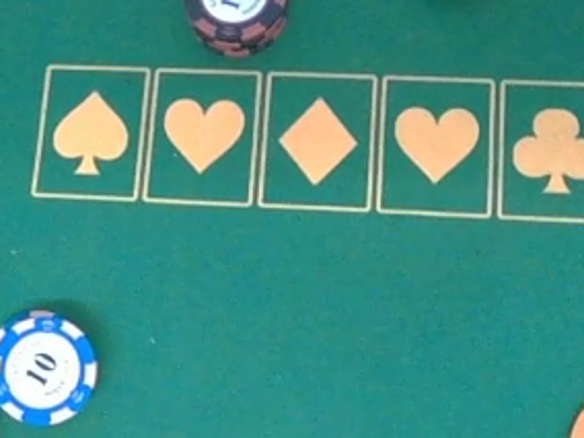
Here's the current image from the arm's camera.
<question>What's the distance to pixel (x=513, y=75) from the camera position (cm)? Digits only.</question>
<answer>32.4</answer>
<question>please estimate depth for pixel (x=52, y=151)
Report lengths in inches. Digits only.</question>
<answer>12.7</answer>
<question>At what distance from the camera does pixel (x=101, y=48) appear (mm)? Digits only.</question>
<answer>334</answer>
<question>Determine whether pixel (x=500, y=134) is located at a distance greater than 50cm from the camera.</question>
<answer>no</answer>
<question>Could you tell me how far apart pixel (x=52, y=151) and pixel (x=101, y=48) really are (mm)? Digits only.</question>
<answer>47</answer>
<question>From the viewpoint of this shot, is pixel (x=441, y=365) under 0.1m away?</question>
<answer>no</answer>
